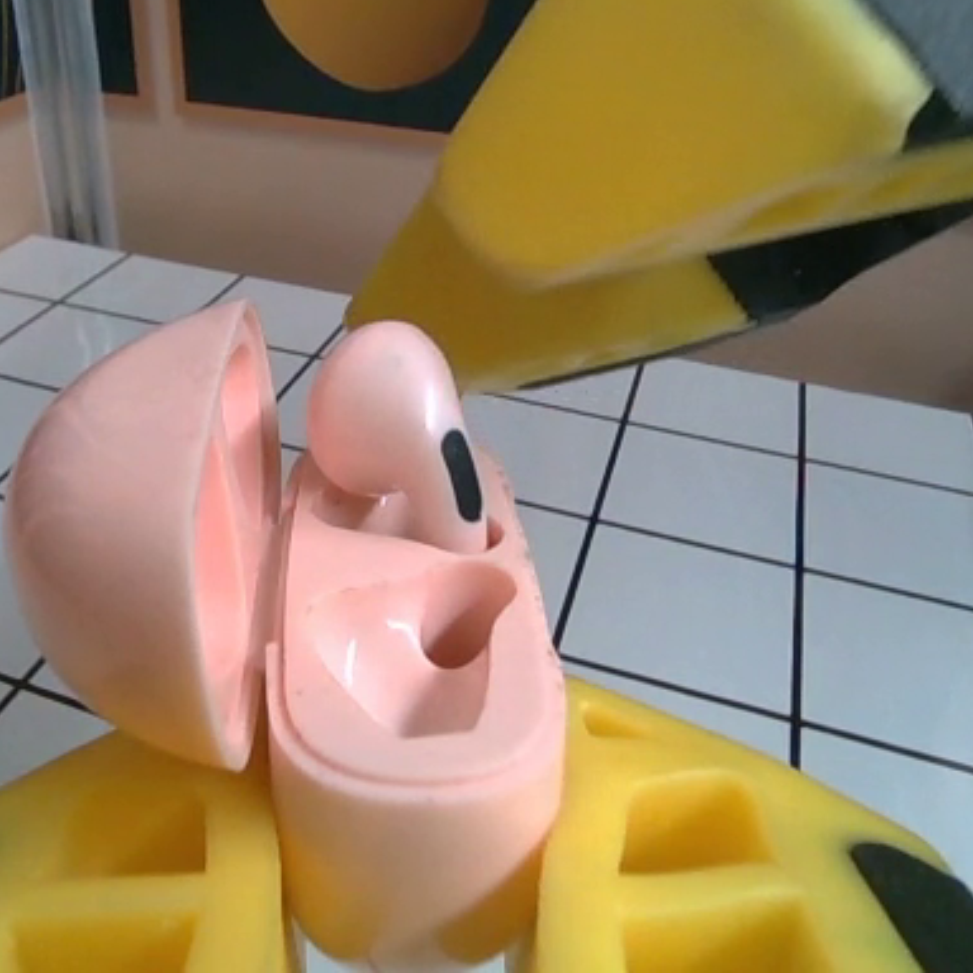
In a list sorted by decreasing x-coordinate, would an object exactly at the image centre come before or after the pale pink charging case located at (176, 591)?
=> Before.
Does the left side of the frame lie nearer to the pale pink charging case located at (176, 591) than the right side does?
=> Yes.
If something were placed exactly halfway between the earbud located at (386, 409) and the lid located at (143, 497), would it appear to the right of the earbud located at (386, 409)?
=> No.
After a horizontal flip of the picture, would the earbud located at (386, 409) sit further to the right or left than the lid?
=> Left.
